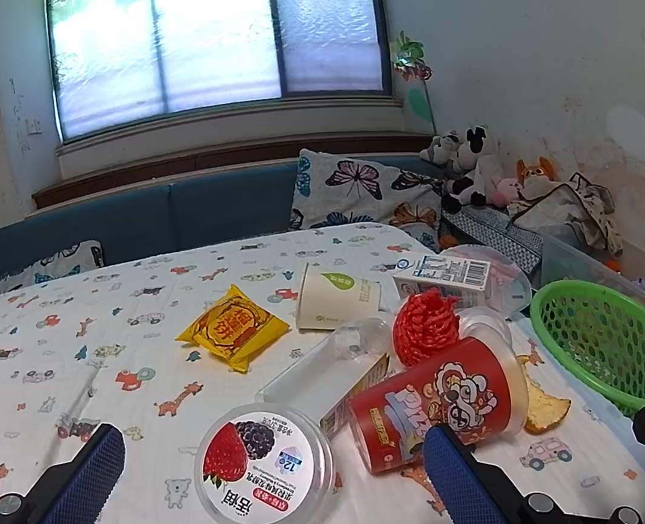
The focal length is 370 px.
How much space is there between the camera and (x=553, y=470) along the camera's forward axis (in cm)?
21.2

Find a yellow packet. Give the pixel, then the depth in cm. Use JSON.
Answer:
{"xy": [232, 326], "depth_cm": 36.4}

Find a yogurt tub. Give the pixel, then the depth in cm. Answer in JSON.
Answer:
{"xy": [264, 472], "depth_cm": 19.4}

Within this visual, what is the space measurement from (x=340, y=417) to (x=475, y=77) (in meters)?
1.65

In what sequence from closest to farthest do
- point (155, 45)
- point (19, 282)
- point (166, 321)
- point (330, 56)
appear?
point (166, 321)
point (19, 282)
point (155, 45)
point (330, 56)

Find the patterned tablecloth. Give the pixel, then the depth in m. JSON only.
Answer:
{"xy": [31, 335], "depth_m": 0.417}

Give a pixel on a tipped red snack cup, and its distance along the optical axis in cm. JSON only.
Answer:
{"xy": [437, 401], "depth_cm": 21.5}

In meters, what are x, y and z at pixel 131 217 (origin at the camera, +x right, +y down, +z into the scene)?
(-0.725, -0.196, 1.296)

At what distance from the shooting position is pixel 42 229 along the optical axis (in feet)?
3.92

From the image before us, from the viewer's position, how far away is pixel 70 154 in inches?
67.75

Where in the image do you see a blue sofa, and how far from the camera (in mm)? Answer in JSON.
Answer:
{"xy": [151, 221], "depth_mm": 1318}

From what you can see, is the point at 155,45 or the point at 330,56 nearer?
the point at 155,45

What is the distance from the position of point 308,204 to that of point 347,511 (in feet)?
3.99

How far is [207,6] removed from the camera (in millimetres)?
1739

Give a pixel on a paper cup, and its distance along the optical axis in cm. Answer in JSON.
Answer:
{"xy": [335, 296], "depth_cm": 37.3}

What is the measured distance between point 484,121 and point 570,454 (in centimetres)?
152.7

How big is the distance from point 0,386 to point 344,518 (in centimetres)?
42.9

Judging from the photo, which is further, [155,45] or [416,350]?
[155,45]

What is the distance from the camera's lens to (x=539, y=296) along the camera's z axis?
443mm

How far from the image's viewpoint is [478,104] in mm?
1450

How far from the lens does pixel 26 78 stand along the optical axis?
1291 millimetres

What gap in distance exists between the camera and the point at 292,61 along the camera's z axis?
78.61 inches

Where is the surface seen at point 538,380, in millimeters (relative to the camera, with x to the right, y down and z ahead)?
(219, 105, 309)
